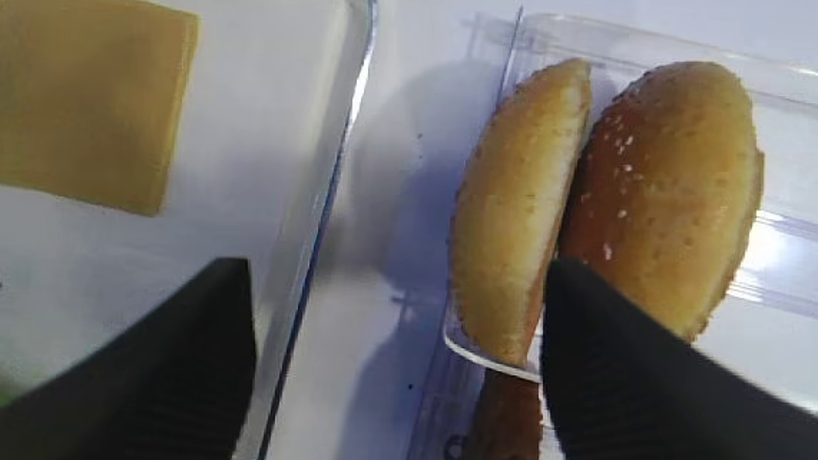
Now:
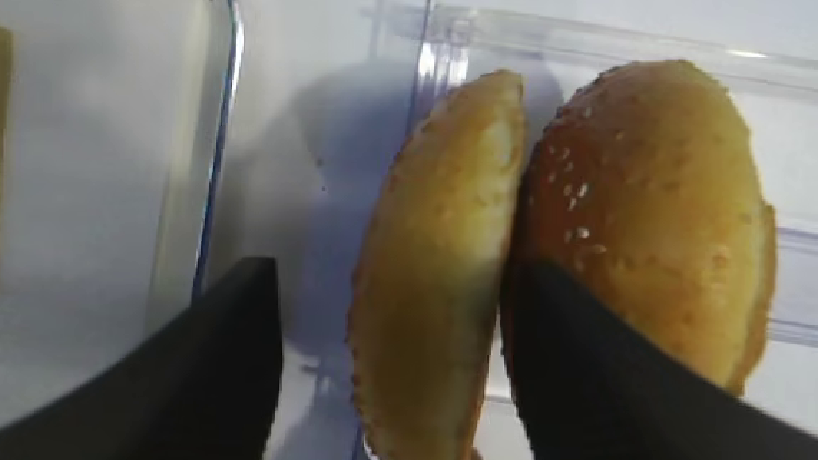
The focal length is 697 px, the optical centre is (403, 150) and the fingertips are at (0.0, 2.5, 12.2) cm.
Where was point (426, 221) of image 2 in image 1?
[519, 143]
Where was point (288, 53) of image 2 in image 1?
[403, 51]
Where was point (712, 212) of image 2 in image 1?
[718, 151]
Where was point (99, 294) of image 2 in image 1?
[243, 223]
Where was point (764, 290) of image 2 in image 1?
[751, 206]
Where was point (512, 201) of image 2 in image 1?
[578, 137]
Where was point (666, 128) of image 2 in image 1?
[691, 97]
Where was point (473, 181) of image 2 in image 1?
[553, 120]
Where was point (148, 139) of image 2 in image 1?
[293, 108]
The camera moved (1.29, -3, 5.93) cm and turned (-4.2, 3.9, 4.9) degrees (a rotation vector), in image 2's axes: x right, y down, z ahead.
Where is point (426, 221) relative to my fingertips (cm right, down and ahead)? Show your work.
In image 1: (519, 143)
Lens distortion: small
Corrected for the turn = (519, 143) rotated by (4.2, -3.9, -4.9) degrees = (468, 84)
Disparity in y = 84 - 221 = -137 px
Pixels from centre = 84 - 150 = -66 px
Depth = (focal length * move down - pixels from centre * move ahead) / disparity = (697 * (-3) - (-66) * 5.93) / (-137) = (-2091 - (-391.38)) / (-137) = -1699.62 / (-137) = 12.4 cm
Right of the camera = (x - centre x) * depth / focal length = (426 - 403) * 12.4 / 697 = 0.4 cm
Down from the camera = (y - centre y) * depth / focal length = (221 - 150) * 12.4 / 697 = 1.3 cm
Offset = (right, down, depth) - fingertips = (0.4, 1.3, 12.4) - (0.0, 2.5, 12.2) = (0.4, -1.2, 0.2) cm
Between the fingers? maybe
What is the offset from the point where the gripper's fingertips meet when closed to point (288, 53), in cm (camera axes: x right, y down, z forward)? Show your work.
In image 1: (403, 51)
Lens distortion: small
Corrected for the turn = (403, 51) rotated by (4.2, -3.9, -4.9) degrees = (344, 0)
Disparity in x = 344 - 288 = 56 px
Pixels from centre = 344 - 403 = -59 px
Depth = (focal length * move right - pixels from centre * move ahead) / disparity = (697 * 1.29 - (-59) * 5.93) / 56 = (899.13 - (-349.87)) / 56 = 1249 / 56 = 22.3 cm
Right of the camera = (x - centre x) * depth / focal length = (288 - 403) * 22.3 / 697 = -3.7 cm
Down from the camera = (y - centre y) * depth / focal length = (53 - 150) * 22.3 / 697 = -3.1 cm
Offset = (right, down, depth) - fingertips = (-3.7, -3.1, 22.3) - (0.0, 2.5, 12.2) = (-3.7, -5.6, 10.1) cm
Between the fingers? no
